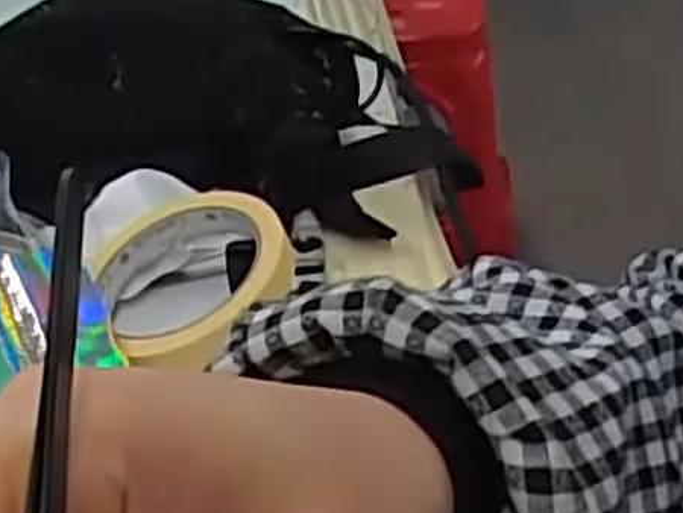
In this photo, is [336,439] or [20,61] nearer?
[336,439]

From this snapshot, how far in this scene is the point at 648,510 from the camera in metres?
0.255

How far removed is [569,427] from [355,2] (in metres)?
0.676

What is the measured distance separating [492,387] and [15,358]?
0.261 m

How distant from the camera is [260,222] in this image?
47.4cm

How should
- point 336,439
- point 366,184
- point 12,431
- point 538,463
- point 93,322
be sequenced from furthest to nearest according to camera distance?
1. point 366,184
2. point 93,322
3. point 538,463
4. point 336,439
5. point 12,431

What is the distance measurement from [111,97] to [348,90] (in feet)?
0.467

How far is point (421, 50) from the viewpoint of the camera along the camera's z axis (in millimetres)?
1819

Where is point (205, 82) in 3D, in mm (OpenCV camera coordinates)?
(-81, -103, 656)

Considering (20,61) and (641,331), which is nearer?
(641,331)

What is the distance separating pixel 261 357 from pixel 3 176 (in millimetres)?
252

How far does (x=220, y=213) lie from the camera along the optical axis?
49.8 centimetres

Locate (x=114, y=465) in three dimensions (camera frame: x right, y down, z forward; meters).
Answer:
(-0.031, 0.028, 0.147)

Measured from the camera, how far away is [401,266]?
0.528m

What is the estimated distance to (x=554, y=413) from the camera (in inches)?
8.95

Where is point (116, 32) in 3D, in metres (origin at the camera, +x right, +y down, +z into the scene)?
(-0.130, -0.130, 0.632)

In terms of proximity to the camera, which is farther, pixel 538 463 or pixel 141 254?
pixel 141 254

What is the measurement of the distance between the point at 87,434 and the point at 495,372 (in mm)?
92

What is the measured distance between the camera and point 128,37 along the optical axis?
63.3cm

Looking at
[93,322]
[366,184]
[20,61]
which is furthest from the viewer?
[20,61]

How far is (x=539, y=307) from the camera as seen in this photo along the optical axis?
28.2 centimetres

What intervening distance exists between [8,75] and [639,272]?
413mm

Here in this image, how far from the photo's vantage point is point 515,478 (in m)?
0.210
